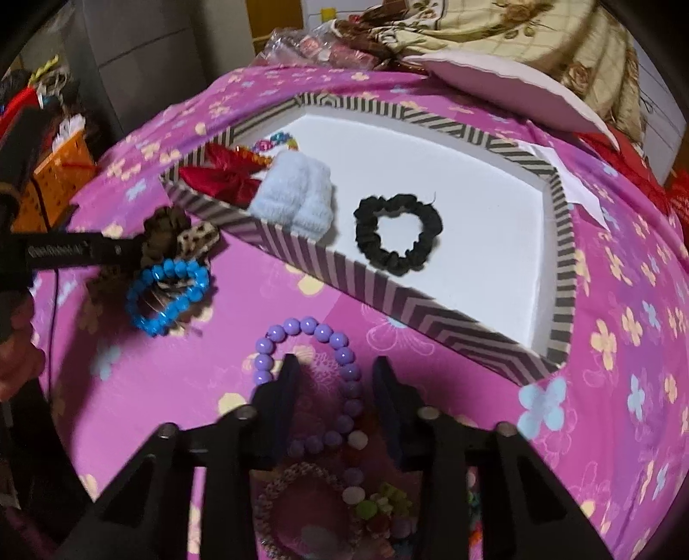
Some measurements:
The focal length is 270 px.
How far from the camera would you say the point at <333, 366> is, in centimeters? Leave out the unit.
13.5
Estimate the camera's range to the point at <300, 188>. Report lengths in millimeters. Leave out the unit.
147
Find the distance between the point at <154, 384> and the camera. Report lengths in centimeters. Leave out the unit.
13.3
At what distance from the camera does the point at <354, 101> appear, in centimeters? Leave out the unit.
26.1
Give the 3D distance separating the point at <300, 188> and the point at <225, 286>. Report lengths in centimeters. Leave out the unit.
8.1
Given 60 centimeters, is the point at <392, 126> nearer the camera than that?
yes
